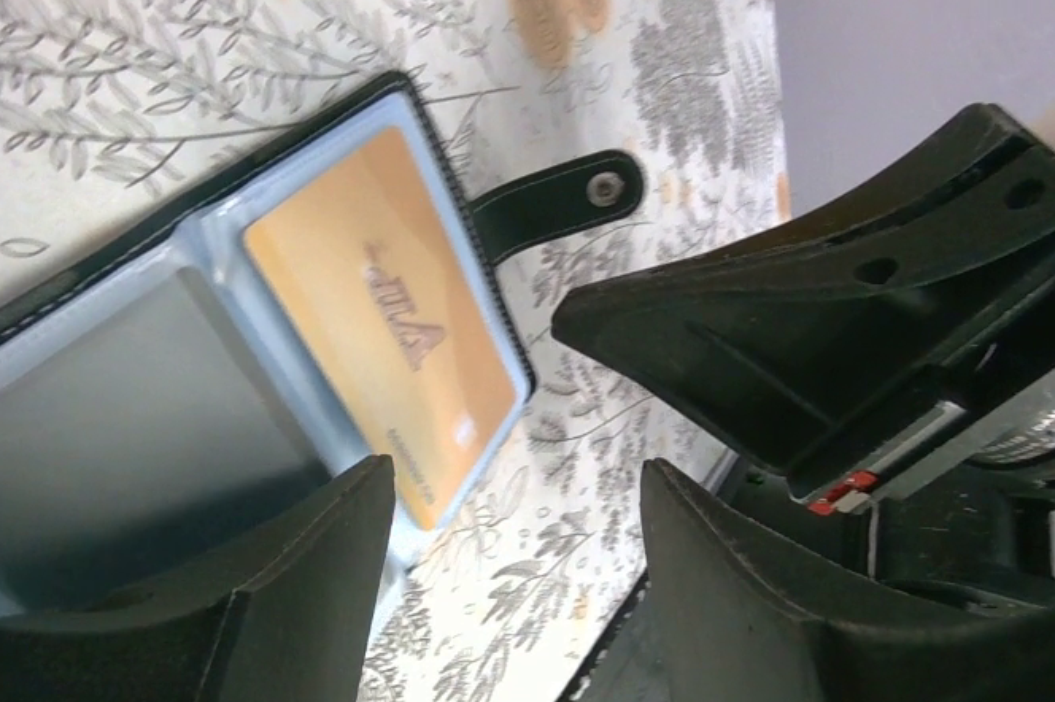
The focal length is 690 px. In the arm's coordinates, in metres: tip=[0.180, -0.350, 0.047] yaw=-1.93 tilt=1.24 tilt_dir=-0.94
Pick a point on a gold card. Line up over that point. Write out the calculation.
Gold card: pixel (348, 248)
Going straight down, the gripper lands at: (411, 463)
Error right in the image ≈ -0.022 m
Error up in the image ≈ 0.048 m
Image right, in the arm's axes = (cos(yaw), sin(yaw)) = (cos(-1.93), sin(-1.93)) = (-0.352, -0.936)
Image up, in the arm's axes = (-sin(yaw), cos(yaw)) = (0.936, -0.352)
Move = error right · image right + error up · image up = -0.022 · (-0.352, -0.936) + 0.048 · (0.936, -0.352) = (0.053, 0.004) m
Goal = tip + move = (0.180, -0.350) + (0.053, 0.004) = (0.233, -0.346) m
Length of the move = √(0.053² + 0.004²) = 0.053 m
Already lined up (within 0.02 m)? 0.053 ≥ 0.02, so no
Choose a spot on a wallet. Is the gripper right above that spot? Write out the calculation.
Wallet: pixel (274, 343)
Going straight down, the gripper lands at: (411, 463)
Error right in the image ≈ -0.041 m
Error up in the image ≈ 0.025 m
Image right, in the arm's axes = (cos(yaw), sin(yaw)) = (cos(-1.93), sin(-1.93)) = (-0.352, -0.936)
Image up, in the arm's axes = (-sin(yaw), cos(yaw)) = (0.936, -0.352)
Move = error right · image right + error up · image up = -0.041 · (-0.352, -0.936) + 0.025 · (0.936, -0.352) = (0.038, 0.030) m
Goal = tip + move = (0.180, -0.350) + (0.038, 0.030) = (0.218, -0.320) m
Length of the move = √(0.038² + 0.030²) = 0.048 m
Lined up (within 0.02 m)? 0.048 ≥ 0.02, so no
